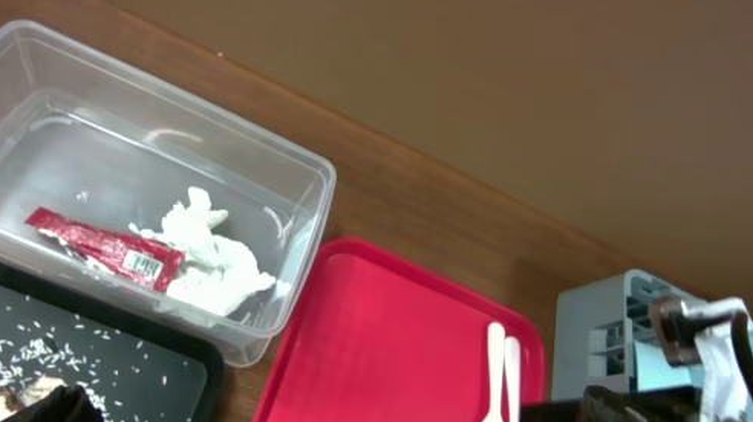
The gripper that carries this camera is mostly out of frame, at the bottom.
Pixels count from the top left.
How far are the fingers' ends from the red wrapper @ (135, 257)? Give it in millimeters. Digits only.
392

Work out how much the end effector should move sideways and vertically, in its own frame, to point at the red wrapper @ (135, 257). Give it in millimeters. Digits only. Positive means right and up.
[-182, -140]

